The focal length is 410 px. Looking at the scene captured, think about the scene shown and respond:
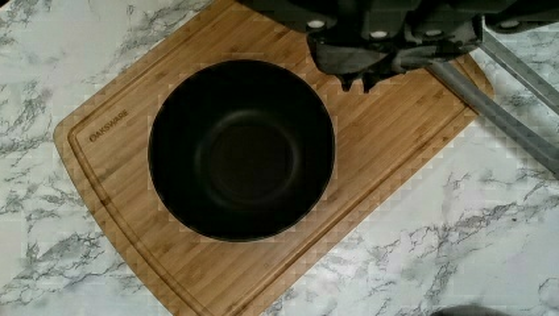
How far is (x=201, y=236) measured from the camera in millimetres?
414

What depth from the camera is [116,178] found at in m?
0.43

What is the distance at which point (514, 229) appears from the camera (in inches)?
16.75

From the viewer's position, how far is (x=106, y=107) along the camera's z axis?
44.8 centimetres

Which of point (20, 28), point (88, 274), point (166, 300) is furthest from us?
point (20, 28)

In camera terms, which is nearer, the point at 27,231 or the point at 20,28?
the point at 27,231

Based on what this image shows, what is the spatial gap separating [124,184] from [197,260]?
0.11m

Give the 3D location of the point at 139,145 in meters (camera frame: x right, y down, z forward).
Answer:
(-0.157, -0.009, 0.437)

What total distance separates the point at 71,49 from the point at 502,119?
1.618 feet

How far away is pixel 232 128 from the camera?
43.3 centimetres

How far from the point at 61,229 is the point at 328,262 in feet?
0.95

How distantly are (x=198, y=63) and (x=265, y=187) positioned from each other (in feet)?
0.53

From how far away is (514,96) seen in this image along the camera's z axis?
450mm

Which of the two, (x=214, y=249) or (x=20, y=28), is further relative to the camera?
(x=20, y=28)

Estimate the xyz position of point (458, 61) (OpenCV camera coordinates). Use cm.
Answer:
(19.0, -10.2, 45.0)

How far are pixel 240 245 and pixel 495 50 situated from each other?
322 millimetres

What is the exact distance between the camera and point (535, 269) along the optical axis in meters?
0.41

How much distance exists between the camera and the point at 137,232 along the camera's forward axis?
16.42 inches

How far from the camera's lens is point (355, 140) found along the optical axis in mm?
432

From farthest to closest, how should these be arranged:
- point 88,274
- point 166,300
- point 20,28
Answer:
point 20,28
point 88,274
point 166,300

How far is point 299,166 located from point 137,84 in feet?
0.67

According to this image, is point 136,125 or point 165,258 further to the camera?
point 136,125

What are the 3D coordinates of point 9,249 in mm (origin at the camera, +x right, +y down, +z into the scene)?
(-298, 104, 439)
